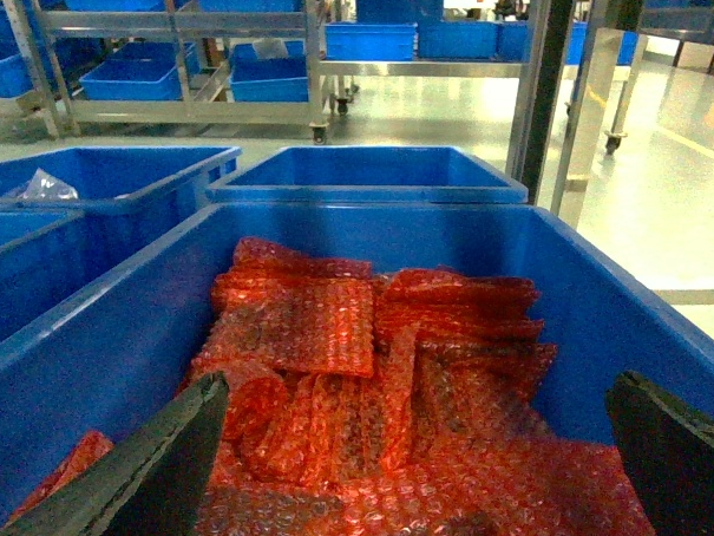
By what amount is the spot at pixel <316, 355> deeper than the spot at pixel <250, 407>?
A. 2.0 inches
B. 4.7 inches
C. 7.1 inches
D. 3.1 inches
A

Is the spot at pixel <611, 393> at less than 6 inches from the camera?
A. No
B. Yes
B

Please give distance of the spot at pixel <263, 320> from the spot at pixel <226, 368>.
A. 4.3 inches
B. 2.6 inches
B

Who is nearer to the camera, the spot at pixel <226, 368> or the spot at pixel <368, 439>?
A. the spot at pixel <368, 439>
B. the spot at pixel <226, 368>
A

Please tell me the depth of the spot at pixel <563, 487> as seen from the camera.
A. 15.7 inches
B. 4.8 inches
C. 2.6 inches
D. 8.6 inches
D

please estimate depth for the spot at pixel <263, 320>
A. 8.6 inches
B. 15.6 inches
B

